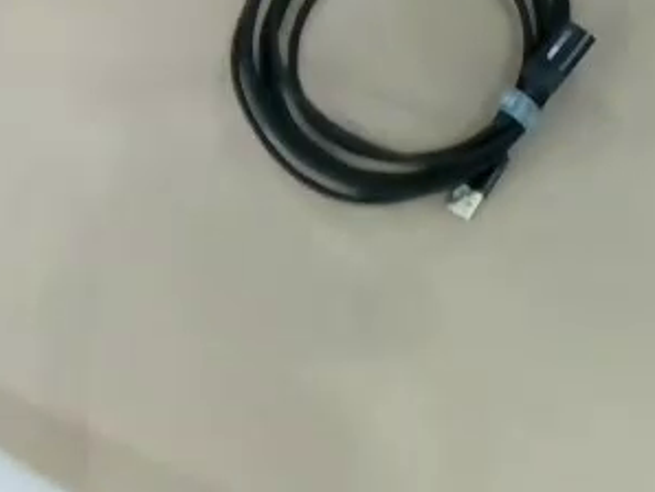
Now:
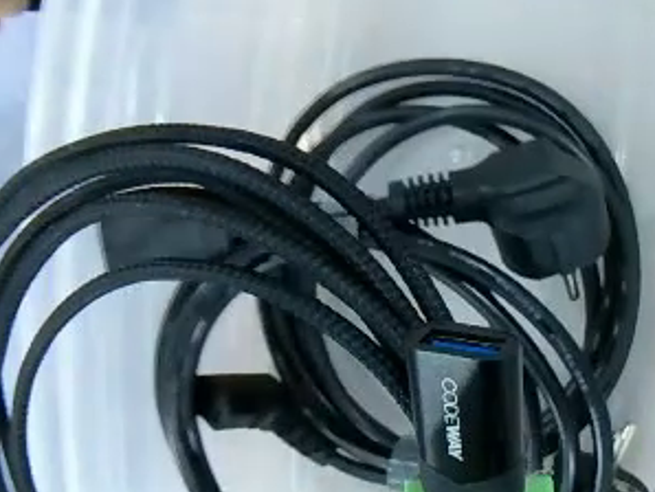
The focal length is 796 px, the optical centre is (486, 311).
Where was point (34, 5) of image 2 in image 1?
out of view
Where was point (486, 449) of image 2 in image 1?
moved
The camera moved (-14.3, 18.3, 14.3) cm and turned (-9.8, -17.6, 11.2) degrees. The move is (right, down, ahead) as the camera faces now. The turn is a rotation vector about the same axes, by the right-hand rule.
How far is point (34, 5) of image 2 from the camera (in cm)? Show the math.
Same point in image 1: out of view, so can't triangulate
Estimated depth ≈ 47.6 cm
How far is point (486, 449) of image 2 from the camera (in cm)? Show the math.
Same point in image 1: it moved, so can't triangulate
Estimated depth ≈ 12.3 cm
